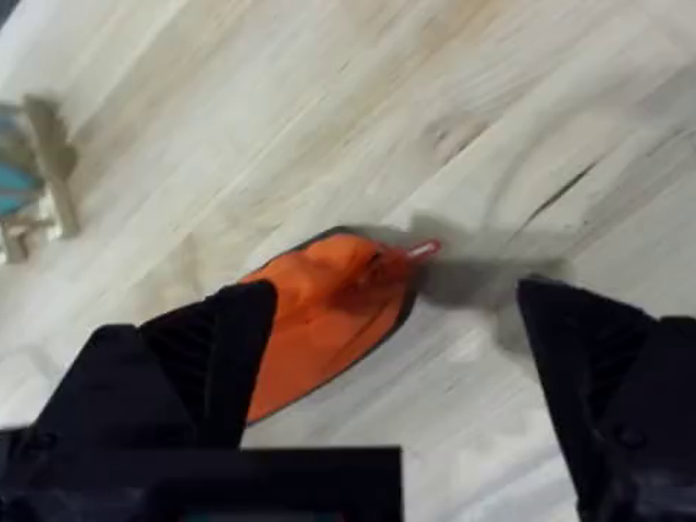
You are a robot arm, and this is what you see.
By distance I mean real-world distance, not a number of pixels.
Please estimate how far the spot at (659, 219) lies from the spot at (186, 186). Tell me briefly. 32.3 centimetres or so.
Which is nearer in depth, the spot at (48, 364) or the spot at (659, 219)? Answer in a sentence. The spot at (659, 219) is closer.
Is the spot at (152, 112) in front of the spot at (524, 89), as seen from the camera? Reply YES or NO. NO
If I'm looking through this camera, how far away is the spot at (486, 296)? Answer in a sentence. The spot at (486, 296) sits about 31.8 centimetres away.
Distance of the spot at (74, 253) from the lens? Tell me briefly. 46.6 centimetres.
